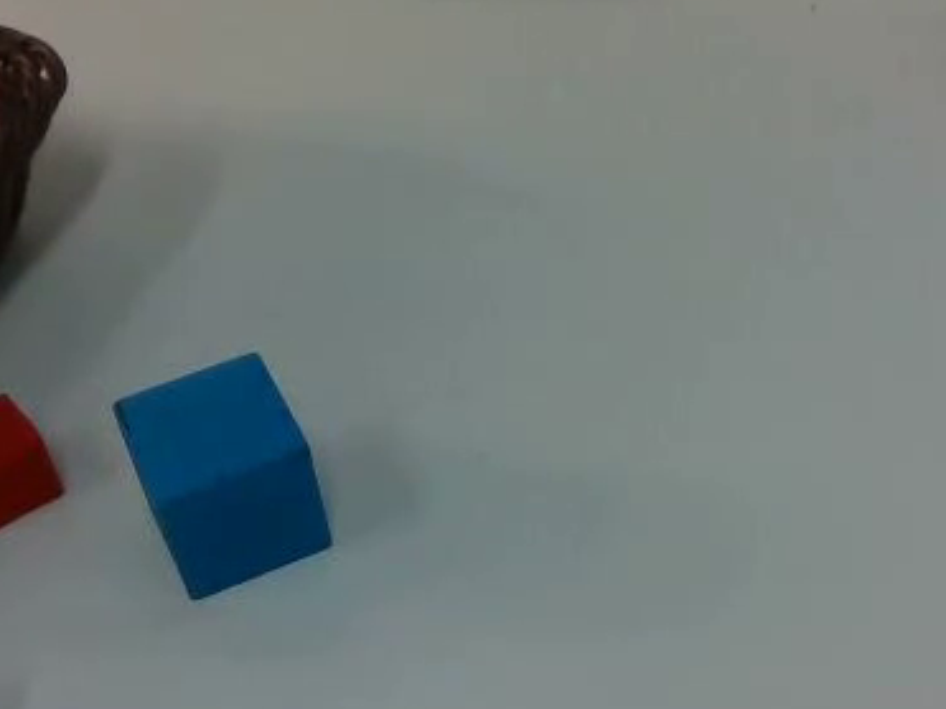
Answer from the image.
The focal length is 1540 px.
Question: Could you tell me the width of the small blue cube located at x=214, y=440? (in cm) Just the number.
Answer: 5.1

